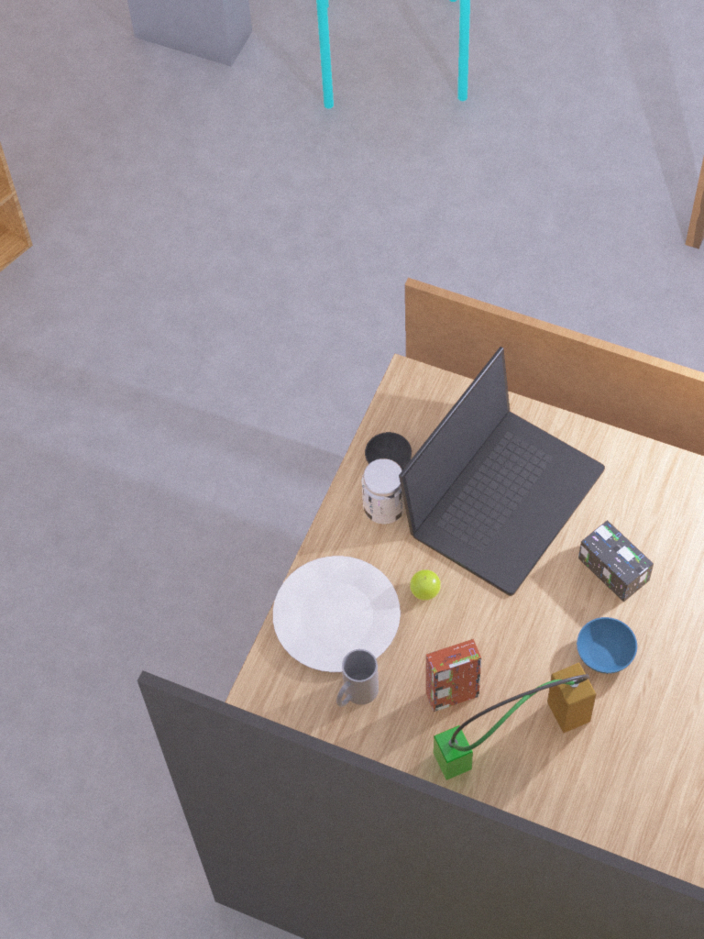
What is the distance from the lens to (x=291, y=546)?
442.4 centimetres

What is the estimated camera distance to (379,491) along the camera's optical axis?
3.516m

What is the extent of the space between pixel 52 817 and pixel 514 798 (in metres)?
1.262

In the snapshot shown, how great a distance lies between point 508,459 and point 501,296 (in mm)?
1182

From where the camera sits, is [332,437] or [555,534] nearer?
[555,534]

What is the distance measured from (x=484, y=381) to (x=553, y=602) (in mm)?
454

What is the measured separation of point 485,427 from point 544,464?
141 mm

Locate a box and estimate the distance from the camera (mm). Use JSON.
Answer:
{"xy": [615, 560], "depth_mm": 3481}

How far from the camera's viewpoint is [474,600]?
11.593ft

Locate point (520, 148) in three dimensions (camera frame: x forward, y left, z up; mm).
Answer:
(5015, -468, 894)

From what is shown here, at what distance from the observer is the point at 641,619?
350.1 centimetres

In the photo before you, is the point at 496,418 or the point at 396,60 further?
the point at 396,60

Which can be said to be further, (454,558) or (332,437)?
(332,437)

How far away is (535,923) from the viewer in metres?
3.144

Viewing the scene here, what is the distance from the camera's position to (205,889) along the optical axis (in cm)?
400.6

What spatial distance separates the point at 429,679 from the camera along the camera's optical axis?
333.8cm

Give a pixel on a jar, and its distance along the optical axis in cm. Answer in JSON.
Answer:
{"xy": [382, 491], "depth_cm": 351.6}

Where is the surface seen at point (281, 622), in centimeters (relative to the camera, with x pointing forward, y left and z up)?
(350.9, 13.7, -29.7)

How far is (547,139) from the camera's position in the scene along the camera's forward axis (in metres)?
5.026
